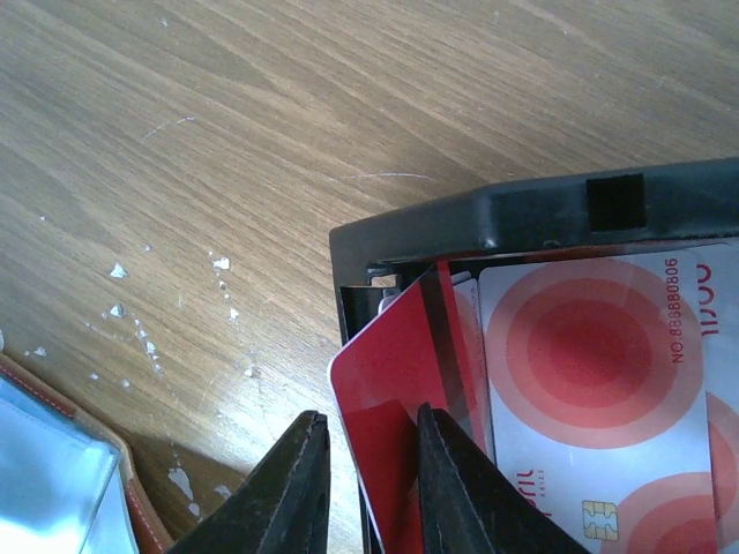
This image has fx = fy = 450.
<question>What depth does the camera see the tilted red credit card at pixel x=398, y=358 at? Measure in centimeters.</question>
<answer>9.1 cm</answer>
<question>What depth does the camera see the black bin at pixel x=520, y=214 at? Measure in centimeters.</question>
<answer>5.7 cm</answer>
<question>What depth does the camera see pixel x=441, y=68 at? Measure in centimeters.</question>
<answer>13.6 cm</answer>
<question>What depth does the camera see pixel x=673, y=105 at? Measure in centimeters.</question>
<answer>12.2 cm</answer>
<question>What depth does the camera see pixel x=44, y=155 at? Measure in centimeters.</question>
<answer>17.5 cm</answer>
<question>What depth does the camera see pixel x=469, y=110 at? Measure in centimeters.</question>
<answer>13.5 cm</answer>
